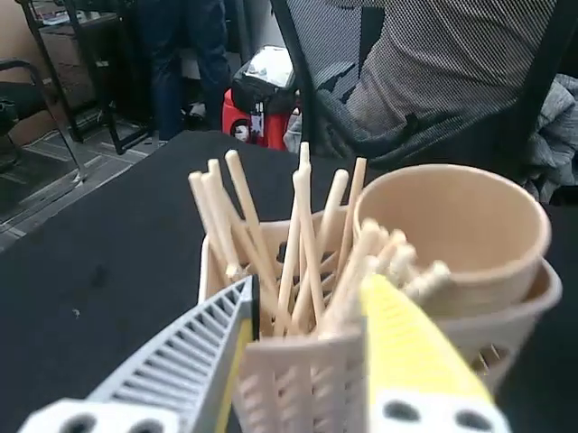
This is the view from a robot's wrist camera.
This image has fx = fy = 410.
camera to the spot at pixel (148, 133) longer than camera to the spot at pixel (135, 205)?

Yes.

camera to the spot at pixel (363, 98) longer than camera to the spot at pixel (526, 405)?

Yes.

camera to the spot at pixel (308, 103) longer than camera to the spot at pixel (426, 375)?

Yes.

